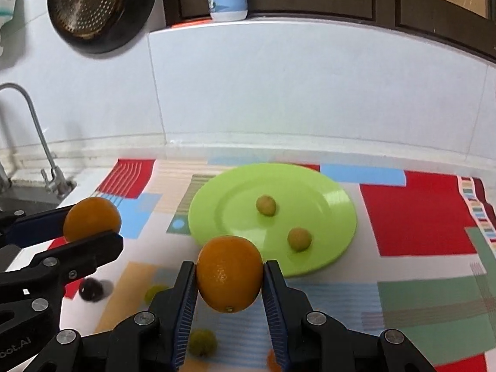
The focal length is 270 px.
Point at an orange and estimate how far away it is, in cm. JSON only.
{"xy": [229, 263], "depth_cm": 10.8}
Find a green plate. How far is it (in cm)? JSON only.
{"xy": [310, 201], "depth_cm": 36.3}
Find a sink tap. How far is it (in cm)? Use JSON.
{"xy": [58, 183], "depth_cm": 45.0}
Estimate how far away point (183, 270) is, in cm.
10.9
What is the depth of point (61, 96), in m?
0.442
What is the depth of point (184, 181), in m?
0.435
